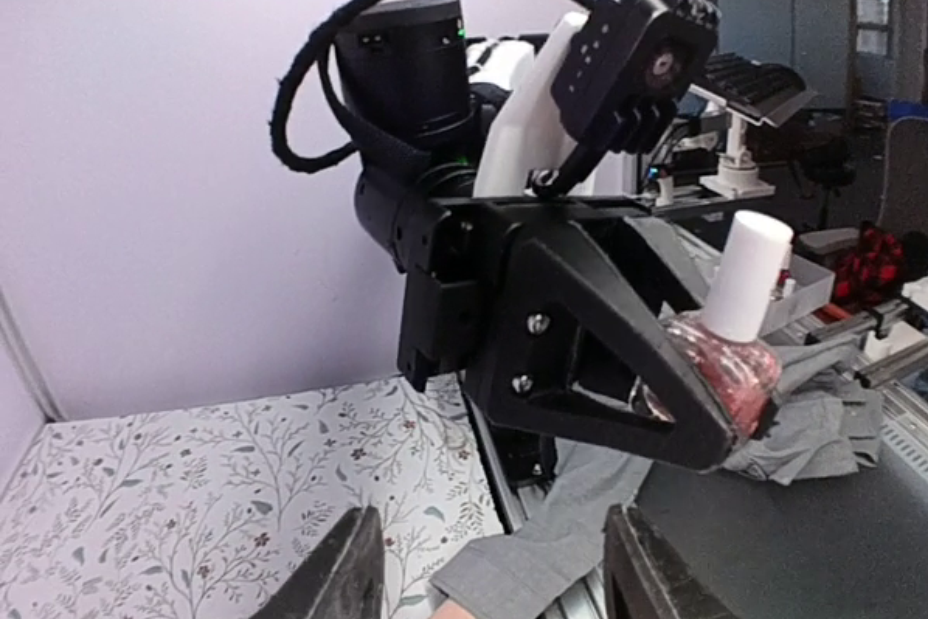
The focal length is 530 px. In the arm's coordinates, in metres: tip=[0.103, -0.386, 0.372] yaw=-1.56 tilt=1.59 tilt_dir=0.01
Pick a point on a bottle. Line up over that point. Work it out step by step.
Bottle: pixel (716, 337)
Spot straight below the gripper: below the image
Gap right in the image ≈ 0.057 m
Gap up in the image ≈ 0.040 m
Image right, in the arm's axes = (cos(yaw), sin(yaw)) = (cos(-1.56), sin(-1.56)) = (0.011, -1.000)
Image up, in the arm's axes = (-sin(yaw), cos(yaw)) = (1.000, 0.011)
Move = gap right × image right + gap up × image up = 0.057 × (0.011, -1.000) + 0.040 × (1.000, 0.011) = (0.041, -0.057) m
Target = tip + move = (0.103, -0.386) + (0.041, -0.057) = (0.144, -0.443) m
Length of the move = √(0.041² + (-0.057)²) = 0.070 m
Lined up before moving (within 0.02 m)? 0.070 ≥ 0.02, so no
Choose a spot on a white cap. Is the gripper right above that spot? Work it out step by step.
White cap: pixel (736, 306)
Spot straight below the gripper: below the image
Gap right in the image ≈ 0.060 m
Gap up in the image ≈ 0.039 m
Image right, in the arm's axes = (cos(yaw), sin(yaw)) = (cos(-1.56), sin(-1.56)) = (0.011, -1.000)
Image up, in the arm's axes = (-sin(yaw), cos(yaw)) = (1.000, 0.011)
Move = gap right × image right + gap up × image up = 0.060 × (0.011, -1.000) + 0.039 × (1.000, 0.011) = (0.040, -0.060) m
Target = tip + move = (0.103, -0.386) + (0.040, -0.060) = (0.143, -0.446) m
Length of the move = √(0.040² + (-0.060)²) = 0.072 m
Lined up (within 0.02 m)? 0.072 ≥ 0.02, so no
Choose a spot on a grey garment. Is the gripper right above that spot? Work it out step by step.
Grey garment: pixel (505, 577)
Spot straight below the gripper: below the image
Gap right in the image ≈ -0.016 m
Gap up in the image ≈ 0.186 m
Image right, in the arm's axes = (cos(yaw), sin(yaw)) = (cos(-1.56), sin(-1.56)) = (0.011, -1.000)
Image up, in the arm's axes = (-sin(yaw), cos(yaw)) = (1.000, 0.011)
Move = gap right × image right + gap up × image up = -0.016 × (0.011, -1.000) + 0.186 × (1.000, 0.011) = (0.186, 0.018) m
Target = tip + move = (0.103, -0.386) + (0.186, 0.018) = (0.289, -0.368) m
Length of the move = √(0.186² + 0.018²) = 0.187 m
Lined up (within 0.02 m)? 0.187 ≥ 0.02, so no
